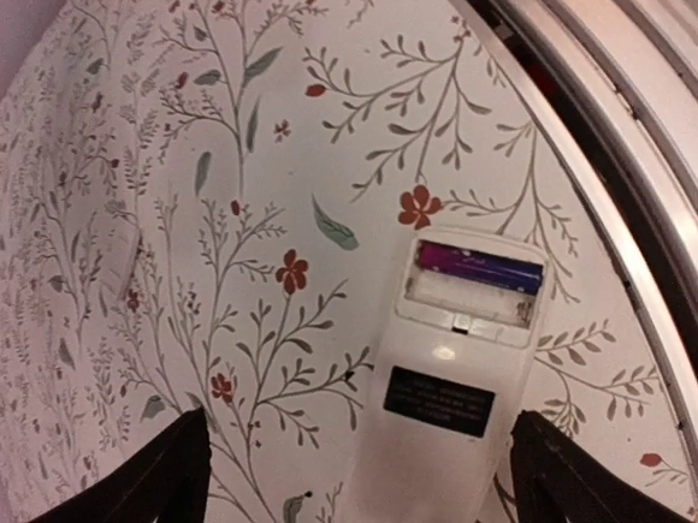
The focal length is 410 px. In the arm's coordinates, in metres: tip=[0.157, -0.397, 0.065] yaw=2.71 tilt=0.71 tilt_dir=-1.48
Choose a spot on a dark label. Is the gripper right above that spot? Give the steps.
Dark label: pixel (457, 408)
Going straight down, the gripper lands at: (412, 396)
Error right in the image ≈ 0.016 m
Error up in the image ≈ -0.003 m
Image right, in the arm's axes = (cos(yaw), sin(yaw)) = (cos(2.71), sin(2.71)) = (-0.908, 0.418)
Image up, in the arm's axes = (-sin(yaw), cos(yaw)) = (-0.418, -0.908)
Move = error right × image right + error up × image up = 0.016 × (-0.908, 0.418) + (-0.003) × (-0.418, -0.908) = (-0.013, 0.009) m
New position = tip + move = (0.157, -0.397) + (-0.013, 0.009) = (0.144, -0.388) m
Length of the move = √((-0.013)² + 0.009²) = 0.016 m
Lined up (within 0.02 m)? 0.016 < 0.02, so yes
